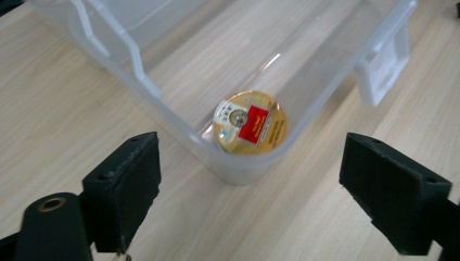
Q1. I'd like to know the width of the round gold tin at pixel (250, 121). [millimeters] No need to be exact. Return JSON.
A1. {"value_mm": 68}

